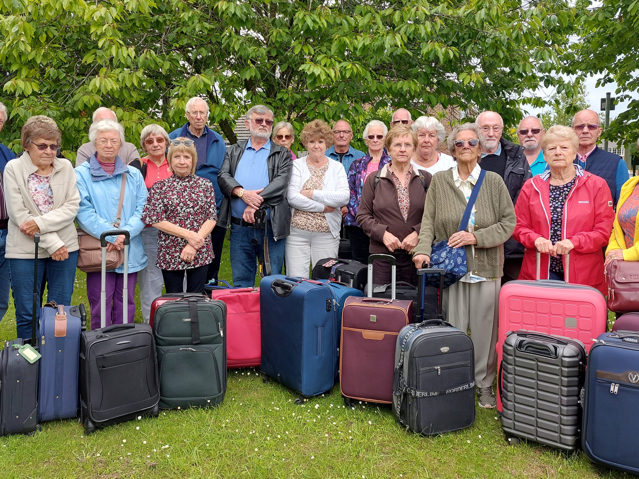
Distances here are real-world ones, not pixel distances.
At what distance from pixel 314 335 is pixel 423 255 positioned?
1019mm

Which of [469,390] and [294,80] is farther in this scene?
[294,80]

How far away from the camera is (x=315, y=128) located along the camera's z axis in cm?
490

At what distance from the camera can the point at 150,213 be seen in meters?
4.33

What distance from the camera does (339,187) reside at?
4.88 metres

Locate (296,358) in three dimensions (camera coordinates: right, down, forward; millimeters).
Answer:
(-174, 908, 3914)

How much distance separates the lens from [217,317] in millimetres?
3808

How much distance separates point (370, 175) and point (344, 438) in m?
2.18

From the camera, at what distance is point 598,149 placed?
14.9 feet

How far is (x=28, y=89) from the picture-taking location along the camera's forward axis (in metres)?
5.77

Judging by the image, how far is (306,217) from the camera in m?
4.87

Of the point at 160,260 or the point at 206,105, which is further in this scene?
the point at 206,105

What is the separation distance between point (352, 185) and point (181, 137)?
172 centimetres

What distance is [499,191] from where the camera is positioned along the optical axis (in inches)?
155

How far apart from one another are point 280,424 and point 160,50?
5373 mm

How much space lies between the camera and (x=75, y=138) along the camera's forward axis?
6.71m

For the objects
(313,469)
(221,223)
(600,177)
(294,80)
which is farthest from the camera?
(294,80)

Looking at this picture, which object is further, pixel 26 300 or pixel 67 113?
pixel 67 113

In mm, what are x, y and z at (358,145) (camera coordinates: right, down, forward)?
(690, -1680, 9216)

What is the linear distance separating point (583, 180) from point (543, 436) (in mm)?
1851

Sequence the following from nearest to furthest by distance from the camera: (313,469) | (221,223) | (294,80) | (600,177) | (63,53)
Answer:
(313,469) < (600,177) < (221,223) < (63,53) < (294,80)

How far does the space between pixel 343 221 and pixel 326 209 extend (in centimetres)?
55

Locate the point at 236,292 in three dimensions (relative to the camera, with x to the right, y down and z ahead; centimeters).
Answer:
(-71, 45, 438)
